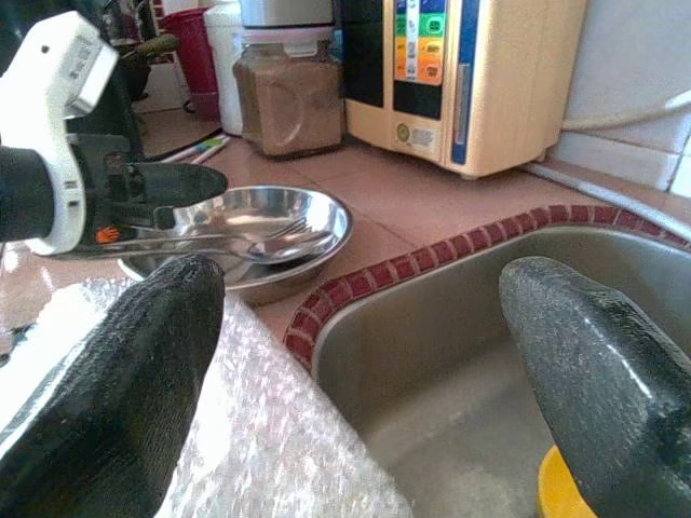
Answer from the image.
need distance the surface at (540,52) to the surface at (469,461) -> about 0.353 m
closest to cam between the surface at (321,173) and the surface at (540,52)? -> the surface at (540,52)
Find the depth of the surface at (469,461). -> about 0.338 m
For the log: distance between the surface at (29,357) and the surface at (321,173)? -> about 0.337 m
